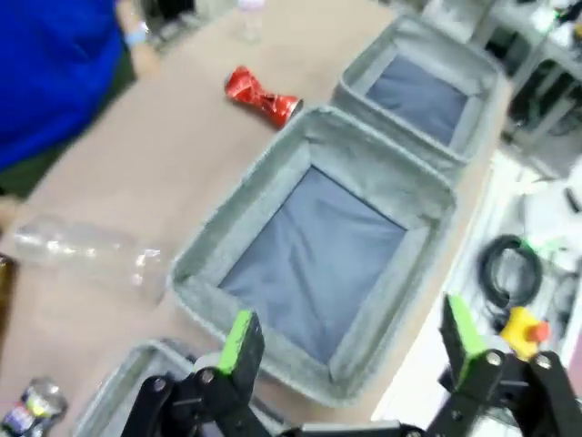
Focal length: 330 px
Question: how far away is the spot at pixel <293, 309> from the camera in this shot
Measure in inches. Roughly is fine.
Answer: It's 15in away.

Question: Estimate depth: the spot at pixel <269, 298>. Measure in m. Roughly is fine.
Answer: About 0.39m.

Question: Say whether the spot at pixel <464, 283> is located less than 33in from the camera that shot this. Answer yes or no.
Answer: Yes.

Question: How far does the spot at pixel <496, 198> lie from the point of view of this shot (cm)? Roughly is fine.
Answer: It's about 63cm away.

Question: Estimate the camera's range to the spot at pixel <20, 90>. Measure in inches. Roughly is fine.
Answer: Close to 12in.

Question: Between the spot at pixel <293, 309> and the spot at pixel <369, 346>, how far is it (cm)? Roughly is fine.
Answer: Close to 10cm.

